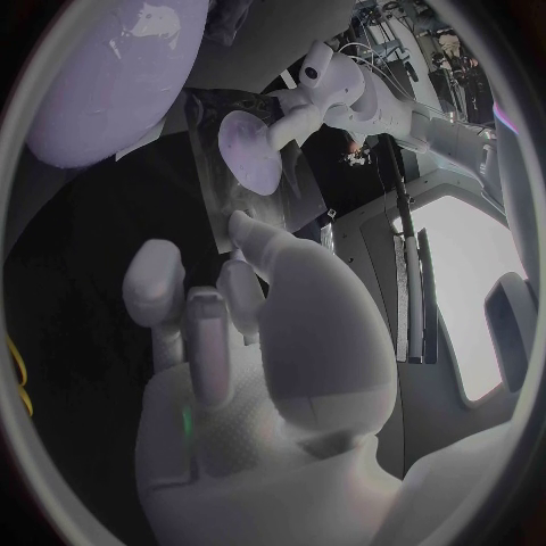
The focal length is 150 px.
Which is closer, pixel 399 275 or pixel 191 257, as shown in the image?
pixel 399 275

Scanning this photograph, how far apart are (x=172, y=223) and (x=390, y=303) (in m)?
1.858

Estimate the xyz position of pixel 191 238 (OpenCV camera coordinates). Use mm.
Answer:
(-372, -132, 674)

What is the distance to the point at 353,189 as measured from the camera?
2453 millimetres

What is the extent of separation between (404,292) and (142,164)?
1148 mm

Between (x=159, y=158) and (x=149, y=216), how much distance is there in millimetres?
295

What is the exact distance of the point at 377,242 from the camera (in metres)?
1.817

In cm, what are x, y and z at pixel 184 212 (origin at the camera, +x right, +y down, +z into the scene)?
(-41.4, -23.9, 66.5)

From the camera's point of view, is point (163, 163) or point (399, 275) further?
point (163, 163)

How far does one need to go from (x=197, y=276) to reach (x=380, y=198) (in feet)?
10.112

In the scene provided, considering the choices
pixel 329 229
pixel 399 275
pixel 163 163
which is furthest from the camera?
pixel 329 229

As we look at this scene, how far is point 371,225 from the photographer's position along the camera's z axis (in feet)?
6.783

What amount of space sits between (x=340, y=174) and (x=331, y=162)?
0.820 ft

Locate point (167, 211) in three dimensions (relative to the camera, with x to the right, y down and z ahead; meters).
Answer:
(-0.461, -0.225, 0.585)

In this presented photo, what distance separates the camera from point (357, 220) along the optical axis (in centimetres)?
238.3

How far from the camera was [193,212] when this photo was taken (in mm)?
713

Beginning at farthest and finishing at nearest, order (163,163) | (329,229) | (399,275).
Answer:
(329,229), (163,163), (399,275)

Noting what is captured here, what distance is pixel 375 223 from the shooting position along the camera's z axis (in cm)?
202.9

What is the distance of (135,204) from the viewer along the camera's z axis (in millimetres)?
460

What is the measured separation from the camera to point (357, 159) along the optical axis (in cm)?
161.7

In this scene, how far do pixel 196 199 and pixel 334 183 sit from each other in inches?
104.13

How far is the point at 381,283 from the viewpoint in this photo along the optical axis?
1.455 m
